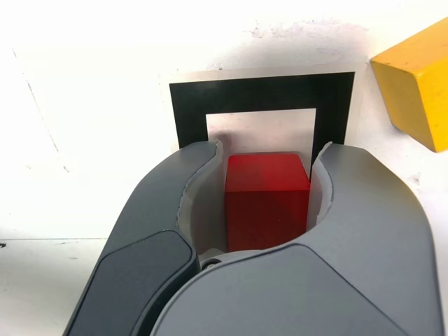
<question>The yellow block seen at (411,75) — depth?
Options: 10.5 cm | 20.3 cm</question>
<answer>10.5 cm</answer>
